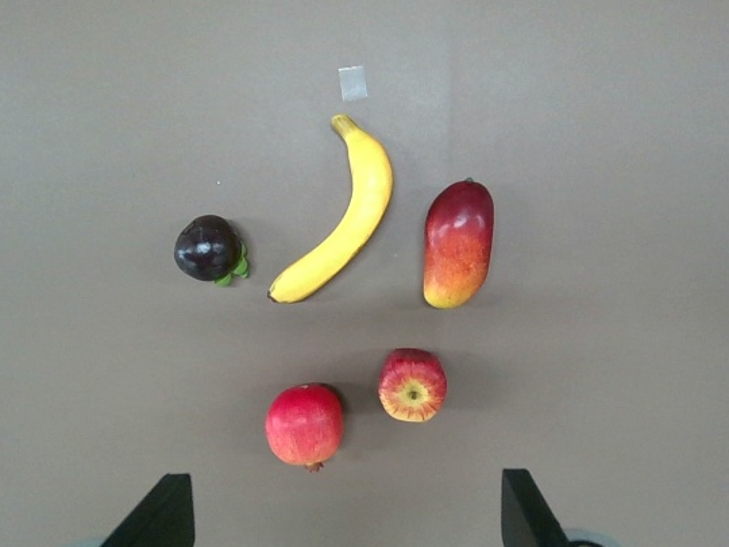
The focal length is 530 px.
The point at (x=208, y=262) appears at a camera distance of 48.3 centimeters.
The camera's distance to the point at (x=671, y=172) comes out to 49.6 centimeters.
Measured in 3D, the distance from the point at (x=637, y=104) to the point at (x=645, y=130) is 2.5 centimeters.
